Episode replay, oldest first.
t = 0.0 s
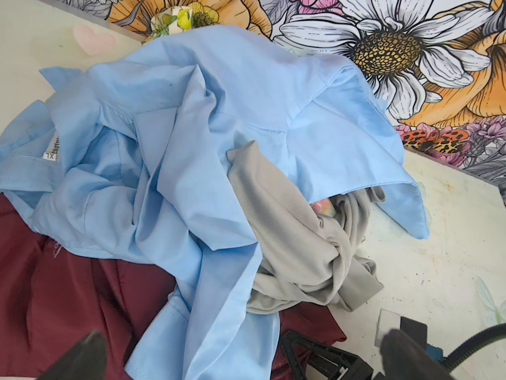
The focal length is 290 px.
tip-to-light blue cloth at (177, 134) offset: 5.5 cm to the left, 1.2 cm up, 17.5 cm forward.
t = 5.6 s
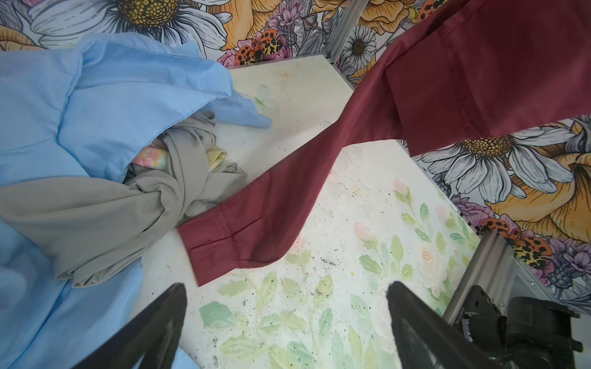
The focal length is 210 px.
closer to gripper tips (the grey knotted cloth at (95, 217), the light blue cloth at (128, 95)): The grey knotted cloth.
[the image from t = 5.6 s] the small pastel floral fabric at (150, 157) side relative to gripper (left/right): Left.
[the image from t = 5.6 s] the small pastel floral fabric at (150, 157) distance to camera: 30.5 cm.
